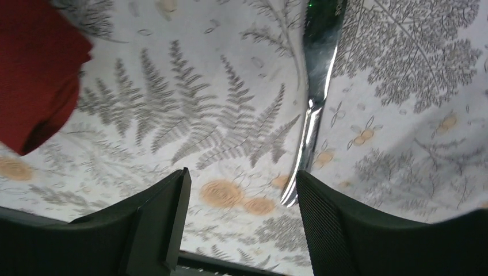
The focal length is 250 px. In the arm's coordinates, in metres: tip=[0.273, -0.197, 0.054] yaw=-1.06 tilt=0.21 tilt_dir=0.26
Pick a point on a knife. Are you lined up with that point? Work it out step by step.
Knife: pixel (327, 33)
Where the gripper would land: (239, 128)
Error right in the image ≈ 0.052 m
Error up in the image ≈ 0.068 m
Image right, in the arm's axes = (cos(yaw), sin(yaw)) = (cos(-1.06), sin(-1.06)) = (0.489, -0.872)
Image up, in the arm's axes = (-sin(yaw), cos(yaw)) = (0.872, 0.489)
Move = error right × image right + error up × image up = 0.052 × (0.489, -0.872) + 0.068 × (0.872, 0.489) = (0.085, -0.012) m
New position = tip + move = (0.273, -0.197) + (0.085, -0.012) = (0.358, -0.209) m
Length of the move = √(0.085² + (-0.012)²) = 0.086 m
Lined up (within 0.02 m)? 0.086 ≥ 0.02, so no
